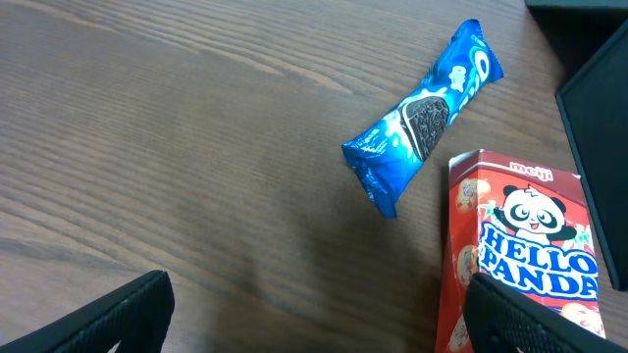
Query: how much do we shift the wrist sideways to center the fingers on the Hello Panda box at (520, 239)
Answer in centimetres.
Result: The left/right gap between the gripper fingers and the Hello Panda box at (520, 239) measures 10.2 cm right.
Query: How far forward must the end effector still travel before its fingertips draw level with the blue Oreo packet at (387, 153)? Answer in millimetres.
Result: Along the gripper's pointing direction, the blue Oreo packet at (387, 153) lies ahead of the fingertips by 101 mm.
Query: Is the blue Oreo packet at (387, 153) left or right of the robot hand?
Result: Relative to my fingers, the blue Oreo packet at (387, 153) is on my right.
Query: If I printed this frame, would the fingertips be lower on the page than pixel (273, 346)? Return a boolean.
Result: False.
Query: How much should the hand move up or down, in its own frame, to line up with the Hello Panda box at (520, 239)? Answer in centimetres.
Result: In the tool frame, the vertical correction needed to align with the Hello Panda box at (520, 239) is 2.5 cm down.
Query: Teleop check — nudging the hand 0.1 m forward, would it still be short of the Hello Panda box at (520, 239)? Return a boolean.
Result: False
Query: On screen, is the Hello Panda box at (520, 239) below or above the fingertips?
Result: In the picture, the Hello Panda box at (520, 239) is above the fingertips.
